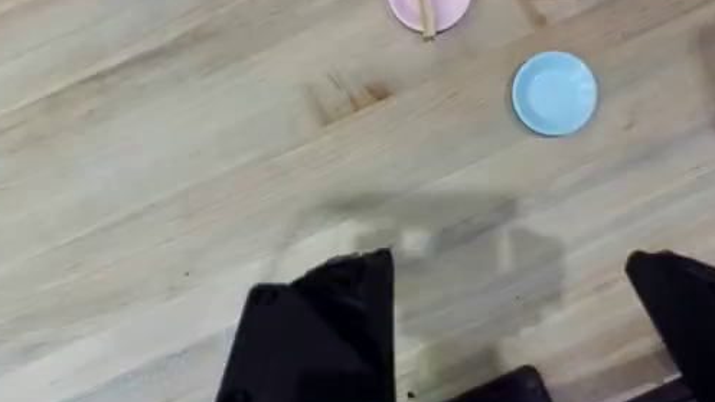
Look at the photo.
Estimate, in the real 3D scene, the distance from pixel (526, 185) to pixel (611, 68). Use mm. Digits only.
138
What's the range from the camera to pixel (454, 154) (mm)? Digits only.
501
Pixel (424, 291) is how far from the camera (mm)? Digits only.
497
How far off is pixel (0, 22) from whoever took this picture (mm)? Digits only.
538
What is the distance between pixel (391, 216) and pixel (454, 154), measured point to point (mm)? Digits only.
85
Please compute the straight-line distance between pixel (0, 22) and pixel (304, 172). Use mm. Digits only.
327
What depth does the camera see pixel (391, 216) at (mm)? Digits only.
502
